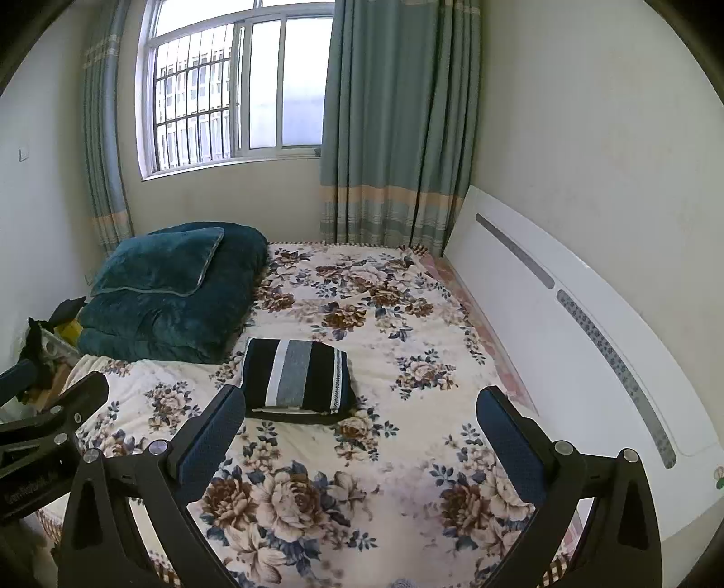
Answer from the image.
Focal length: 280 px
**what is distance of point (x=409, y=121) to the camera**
126.1 centimetres

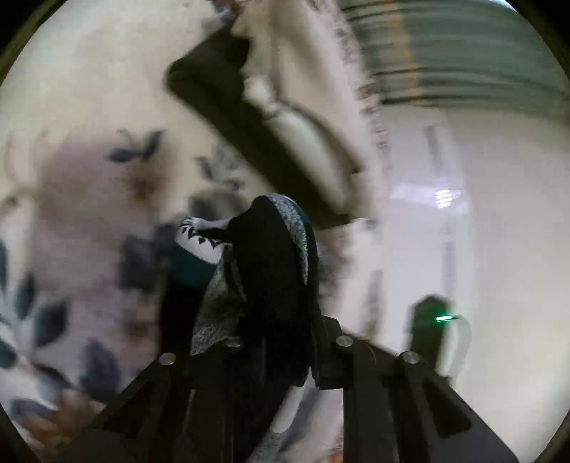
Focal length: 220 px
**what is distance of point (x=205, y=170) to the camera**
15.1 centimetres

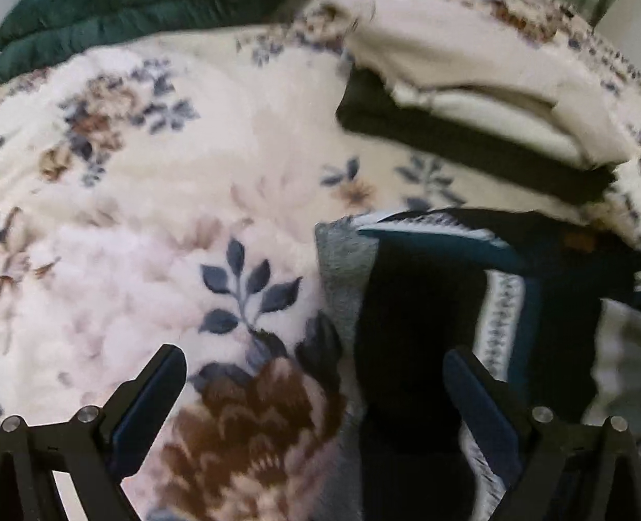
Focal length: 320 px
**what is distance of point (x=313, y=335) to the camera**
19.5 centimetres

